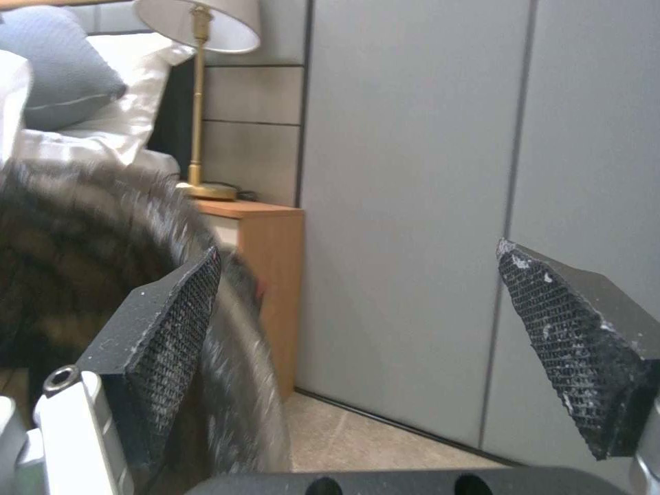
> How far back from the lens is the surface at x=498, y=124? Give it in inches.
roughly 28.7 in
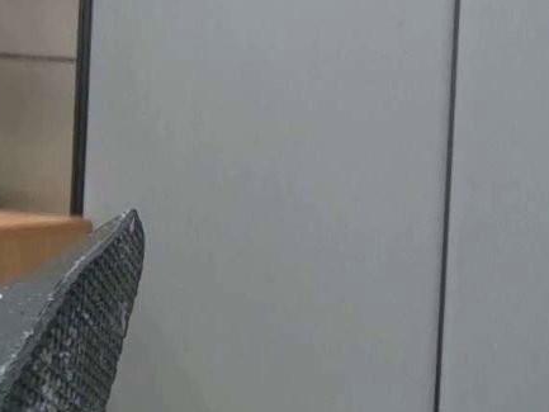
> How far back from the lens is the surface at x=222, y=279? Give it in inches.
roughly 34.2 in
